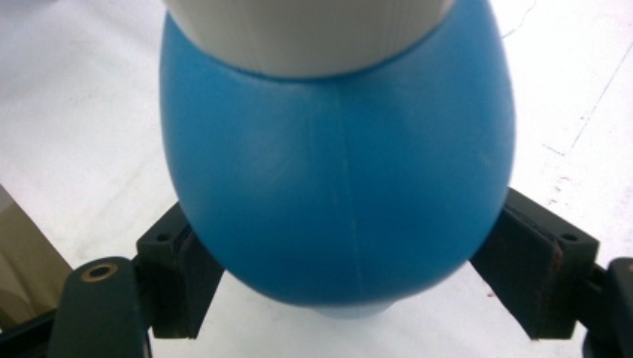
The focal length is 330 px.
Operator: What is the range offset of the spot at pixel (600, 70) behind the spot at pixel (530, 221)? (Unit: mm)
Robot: 151 mm.
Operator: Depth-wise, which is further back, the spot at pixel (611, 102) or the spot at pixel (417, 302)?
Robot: The spot at pixel (611, 102).
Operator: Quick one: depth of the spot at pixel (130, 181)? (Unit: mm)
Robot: 229 mm.
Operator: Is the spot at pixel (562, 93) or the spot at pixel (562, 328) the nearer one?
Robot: The spot at pixel (562, 328).
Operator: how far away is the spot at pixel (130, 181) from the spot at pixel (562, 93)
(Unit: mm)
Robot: 305 mm.
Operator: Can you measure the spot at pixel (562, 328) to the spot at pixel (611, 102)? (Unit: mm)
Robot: 219 mm.
